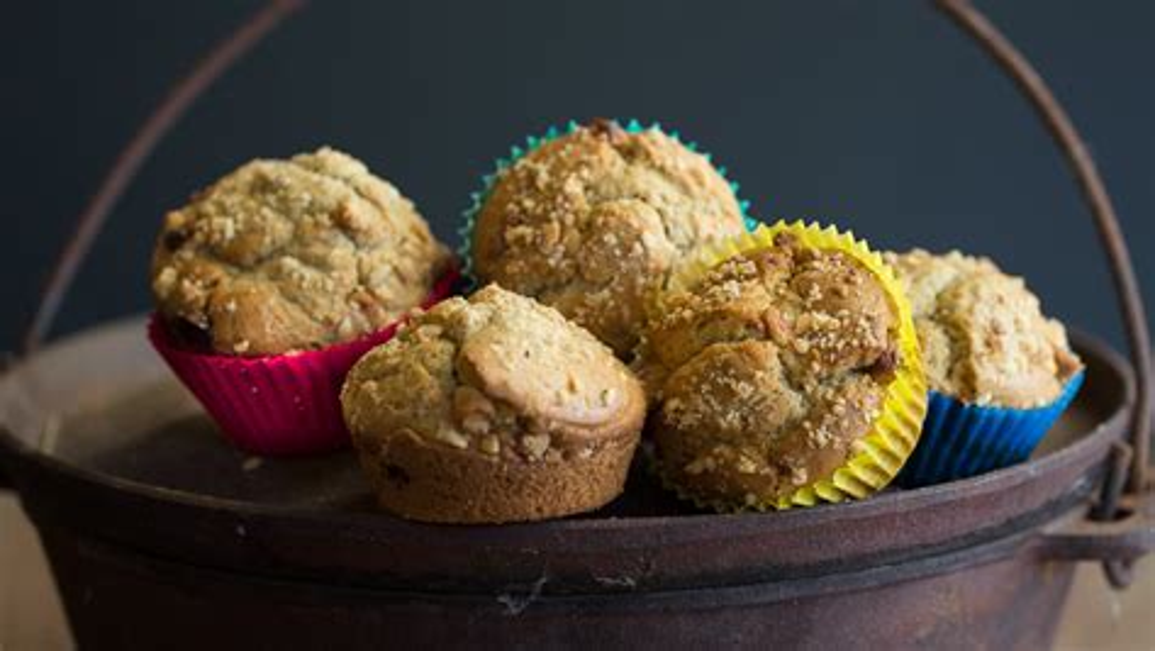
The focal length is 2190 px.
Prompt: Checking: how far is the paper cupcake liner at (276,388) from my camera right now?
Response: I'd estimate 53.7 centimeters.

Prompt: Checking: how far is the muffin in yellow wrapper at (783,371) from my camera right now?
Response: I'd estimate 48.6 centimeters.

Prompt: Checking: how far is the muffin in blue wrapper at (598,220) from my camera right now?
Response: I'd estimate 52.3 centimeters.

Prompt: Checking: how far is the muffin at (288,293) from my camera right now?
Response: I'd estimate 53.9 centimeters.

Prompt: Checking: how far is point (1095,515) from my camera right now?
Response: I'd estimate 56.4 centimeters.

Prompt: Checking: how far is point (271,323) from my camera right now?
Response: I'd estimate 53.5 centimeters.

